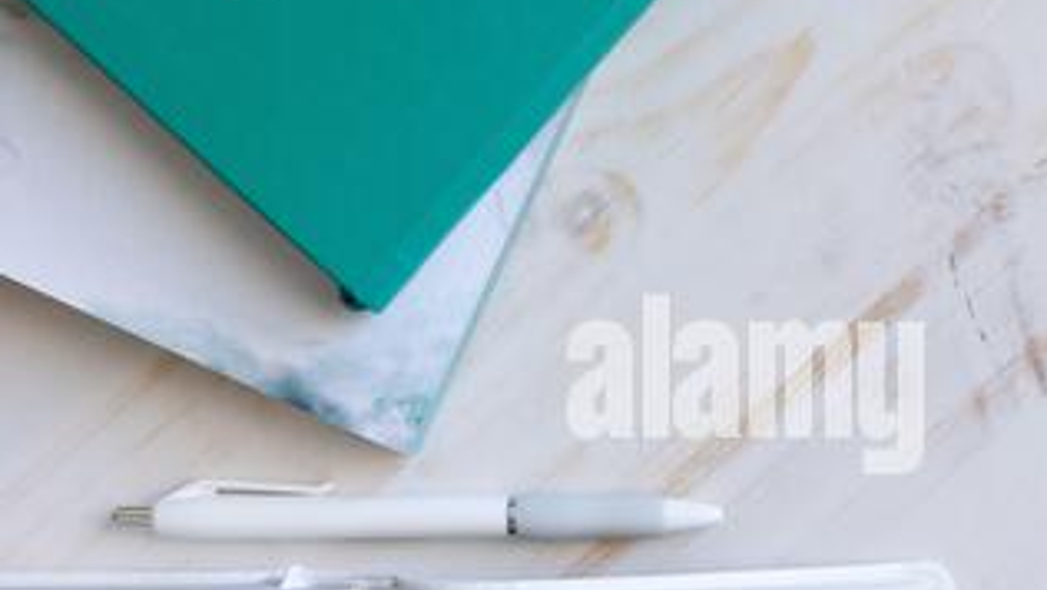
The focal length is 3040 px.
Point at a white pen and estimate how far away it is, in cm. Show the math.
Location: (412, 515)
Edges: (114, 515), (723, 515)
Size in the image = 723 - 114 = 609 px
Physical size: about 14.2 cm
Distance = focal length * physical size / size in the image = 3040 * 14.2 / 609 = 70.9 cm
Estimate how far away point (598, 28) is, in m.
0.683
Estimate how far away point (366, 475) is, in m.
0.717
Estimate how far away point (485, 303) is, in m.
0.711
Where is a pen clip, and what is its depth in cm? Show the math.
Location: (246, 488)
Edges: (164, 498), (332, 488)
Size in the image = sqrt((332 - 164)^2 + (498 - 488)^2) = 168 px
Physical size: about 4.0 cm
Distance = focal length * physical size / size in the image = 3040 * 4.0 / 168 = 72.4 cm
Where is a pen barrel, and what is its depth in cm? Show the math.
Location: (332, 518)
Edges: (157, 518), (508, 518)
Size in the image = 508 - 157 = 351 px
Physical size: about 8.2 cm
Distance = focal length * physical size / size in the image = 3040 * 8.2 / 351 = 71.0 cm
